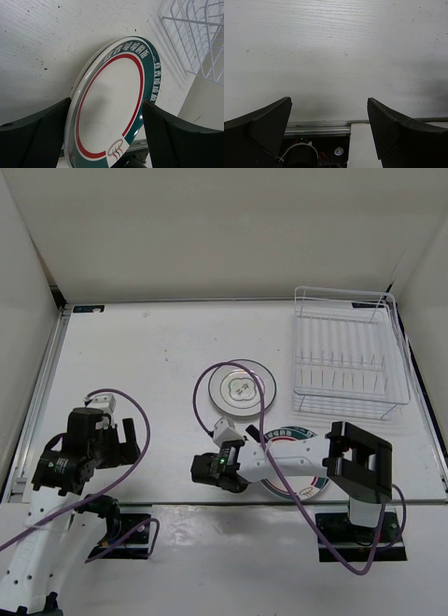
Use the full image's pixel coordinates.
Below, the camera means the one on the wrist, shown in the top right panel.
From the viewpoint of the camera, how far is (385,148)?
0.099m

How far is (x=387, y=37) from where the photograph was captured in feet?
0.835

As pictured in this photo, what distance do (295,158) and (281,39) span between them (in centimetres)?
20.1

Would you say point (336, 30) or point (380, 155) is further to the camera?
point (336, 30)

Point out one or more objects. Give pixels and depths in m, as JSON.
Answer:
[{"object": "metal rail", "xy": [318, 127], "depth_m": 0.283}]

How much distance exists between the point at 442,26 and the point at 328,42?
225 millimetres

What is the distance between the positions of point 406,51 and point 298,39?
20.6cm

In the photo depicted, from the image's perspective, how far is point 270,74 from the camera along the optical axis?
9.56 inches

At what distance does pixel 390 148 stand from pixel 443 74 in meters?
0.291

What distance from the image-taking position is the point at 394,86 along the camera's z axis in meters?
0.282

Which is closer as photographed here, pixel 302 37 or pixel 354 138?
pixel 302 37

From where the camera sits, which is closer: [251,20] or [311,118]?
[251,20]

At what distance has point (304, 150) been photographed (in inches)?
9.76

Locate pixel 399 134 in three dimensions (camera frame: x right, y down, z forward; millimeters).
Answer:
(37, 28, 78)

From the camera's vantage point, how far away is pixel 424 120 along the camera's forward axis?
0.315 m

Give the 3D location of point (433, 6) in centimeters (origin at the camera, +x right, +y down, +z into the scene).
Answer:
(18.6, -14.7, 25.3)

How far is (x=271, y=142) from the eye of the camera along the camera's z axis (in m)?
0.104

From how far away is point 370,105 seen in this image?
140mm
